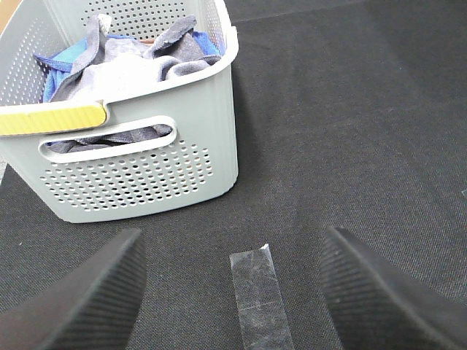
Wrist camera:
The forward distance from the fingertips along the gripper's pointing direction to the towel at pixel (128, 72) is 33 centimetres.
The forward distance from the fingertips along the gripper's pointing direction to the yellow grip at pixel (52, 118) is 18 centimetres.
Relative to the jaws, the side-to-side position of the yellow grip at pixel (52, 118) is 14 centimetres to the left.
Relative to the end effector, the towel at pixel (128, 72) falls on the left.
